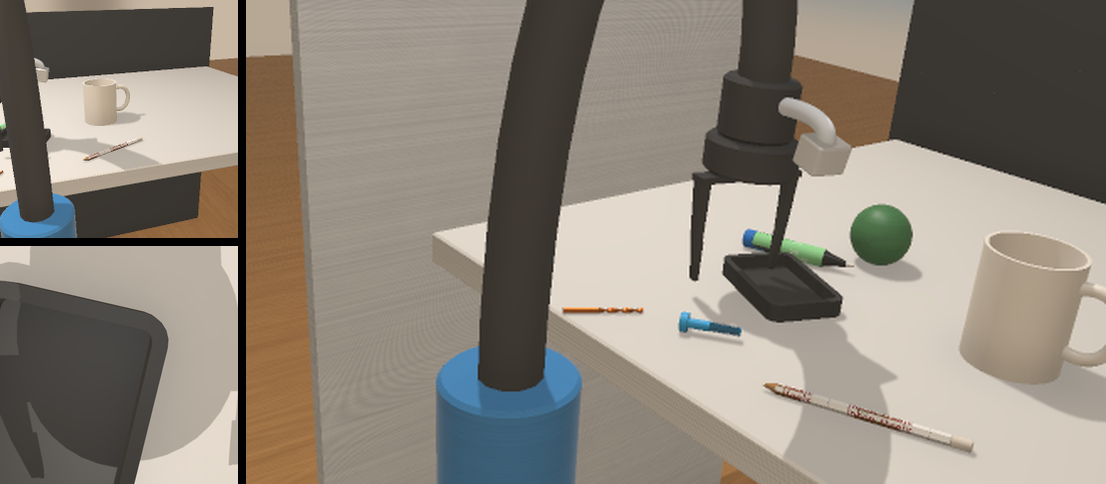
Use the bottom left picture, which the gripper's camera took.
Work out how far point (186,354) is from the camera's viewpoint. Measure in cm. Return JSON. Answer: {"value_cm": 12.7}
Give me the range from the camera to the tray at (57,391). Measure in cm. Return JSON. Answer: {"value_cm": 12.8}
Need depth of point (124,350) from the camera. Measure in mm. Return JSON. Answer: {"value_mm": 124}
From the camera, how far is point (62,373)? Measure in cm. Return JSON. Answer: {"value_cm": 12.7}
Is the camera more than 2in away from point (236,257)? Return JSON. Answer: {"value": true}
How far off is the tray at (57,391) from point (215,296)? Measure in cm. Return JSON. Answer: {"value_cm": 7.1}
